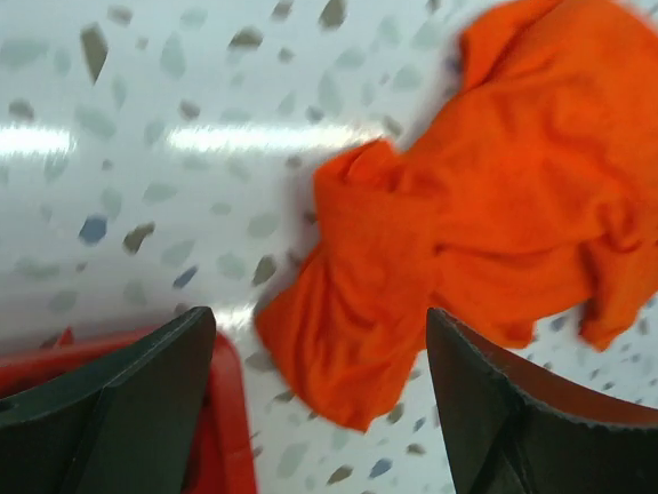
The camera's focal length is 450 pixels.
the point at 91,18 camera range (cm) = 22.5
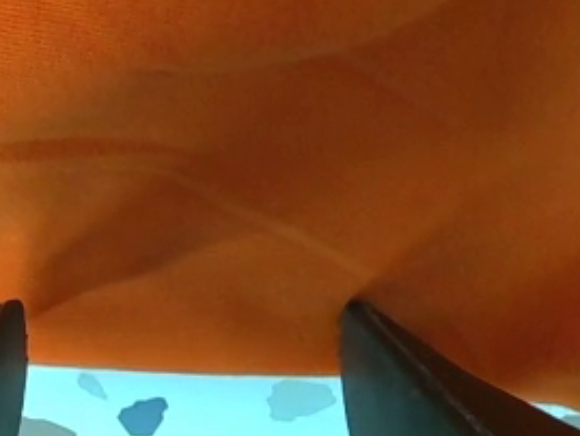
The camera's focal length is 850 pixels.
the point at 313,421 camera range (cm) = 17.3
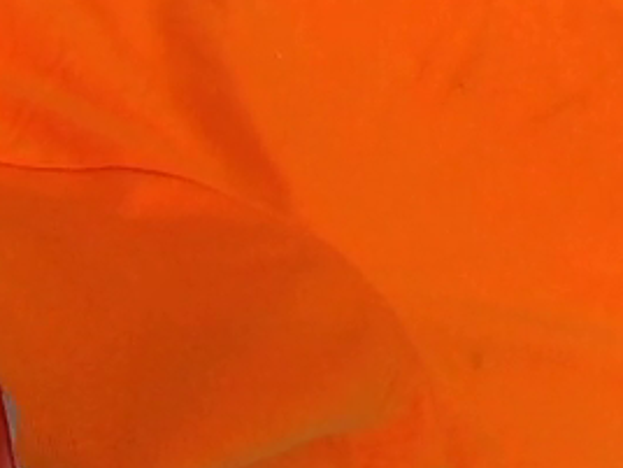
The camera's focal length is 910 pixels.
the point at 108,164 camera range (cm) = 29.4
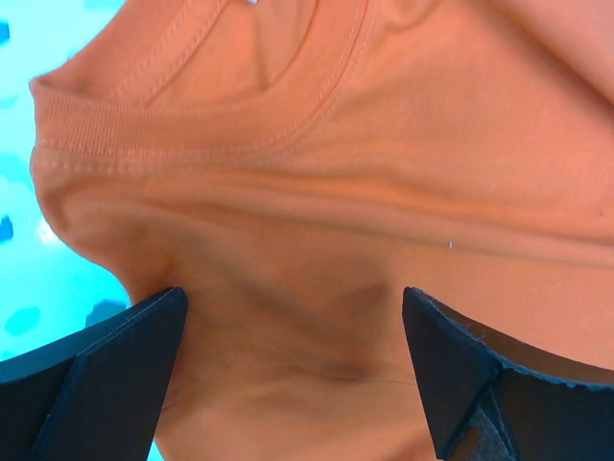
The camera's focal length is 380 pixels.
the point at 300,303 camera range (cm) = 15.5
